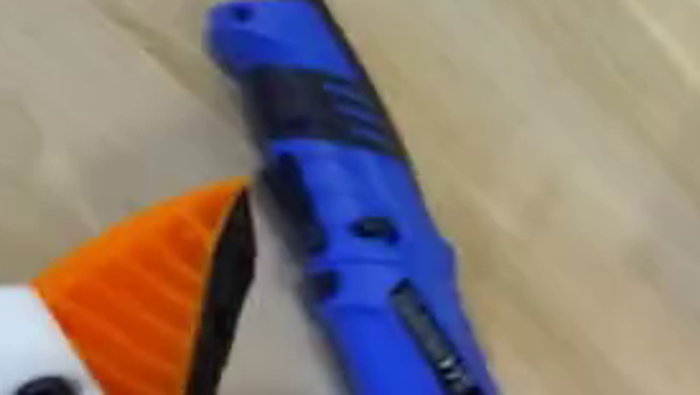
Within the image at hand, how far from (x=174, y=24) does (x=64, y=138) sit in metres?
0.056

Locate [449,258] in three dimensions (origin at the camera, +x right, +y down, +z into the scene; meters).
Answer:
(0.036, 0.022, 0.334)

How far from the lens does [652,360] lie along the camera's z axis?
40.8cm

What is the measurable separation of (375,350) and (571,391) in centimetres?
11.5

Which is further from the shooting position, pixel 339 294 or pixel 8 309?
pixel 339 294

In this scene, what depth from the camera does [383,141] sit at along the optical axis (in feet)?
1.077

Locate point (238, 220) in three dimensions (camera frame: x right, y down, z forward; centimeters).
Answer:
(-2.0, 0.4, 17.5)

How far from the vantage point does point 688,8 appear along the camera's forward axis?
1.499 feet

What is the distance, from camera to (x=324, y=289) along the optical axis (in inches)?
12.75

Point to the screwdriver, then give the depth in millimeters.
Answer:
(360, 238), 318 millimeters

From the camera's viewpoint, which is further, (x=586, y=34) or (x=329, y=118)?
(x=586, y=34)

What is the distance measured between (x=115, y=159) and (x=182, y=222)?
16.4cm

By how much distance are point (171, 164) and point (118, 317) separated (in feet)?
0.624

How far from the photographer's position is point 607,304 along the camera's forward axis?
0.403m

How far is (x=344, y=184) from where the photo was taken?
319mm

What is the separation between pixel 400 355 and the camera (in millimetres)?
314

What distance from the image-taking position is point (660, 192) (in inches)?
16.84

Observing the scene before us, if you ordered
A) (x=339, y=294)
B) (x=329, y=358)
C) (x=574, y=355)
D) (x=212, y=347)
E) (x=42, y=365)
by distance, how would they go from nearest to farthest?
(x=42, y=365) < (x=212, y=347) < (x=339, y=294) < (x=329, y=358) < (x=574, y=355)
